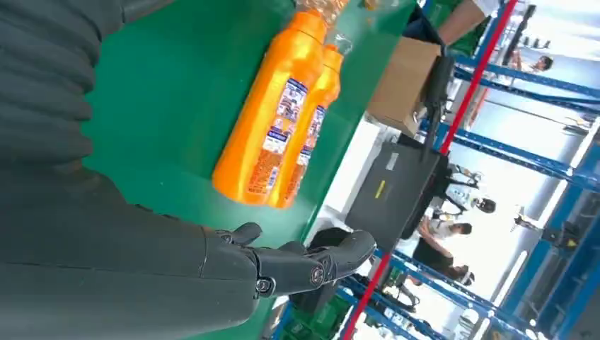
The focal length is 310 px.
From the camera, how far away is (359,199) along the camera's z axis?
1.124 m

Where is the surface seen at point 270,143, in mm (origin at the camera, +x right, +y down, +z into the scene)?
(-39, -38, 403)

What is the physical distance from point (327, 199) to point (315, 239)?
166 millimetres

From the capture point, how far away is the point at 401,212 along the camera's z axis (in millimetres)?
985

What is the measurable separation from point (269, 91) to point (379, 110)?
0.495 metres

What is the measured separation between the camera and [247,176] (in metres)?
0.401

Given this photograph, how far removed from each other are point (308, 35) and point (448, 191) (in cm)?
360.1

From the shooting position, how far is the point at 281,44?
1.279 ft

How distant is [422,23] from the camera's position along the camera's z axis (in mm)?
788

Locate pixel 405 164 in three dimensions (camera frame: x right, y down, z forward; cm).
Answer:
(35.4, -2.5, 102.3)

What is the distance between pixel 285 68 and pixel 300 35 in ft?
0.153

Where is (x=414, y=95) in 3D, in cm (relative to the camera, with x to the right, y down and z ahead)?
(28.5, -19.1, 76.3)

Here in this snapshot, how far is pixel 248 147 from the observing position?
39.6 centimetres

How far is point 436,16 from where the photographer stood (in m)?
2.225

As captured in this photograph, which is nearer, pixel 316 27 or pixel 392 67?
pixel 316 27

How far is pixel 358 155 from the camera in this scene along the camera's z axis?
85.1 centimetres

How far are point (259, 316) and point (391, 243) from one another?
1.517 ft

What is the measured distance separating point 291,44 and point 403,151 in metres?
0.758

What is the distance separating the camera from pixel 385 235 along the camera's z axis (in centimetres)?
100.6
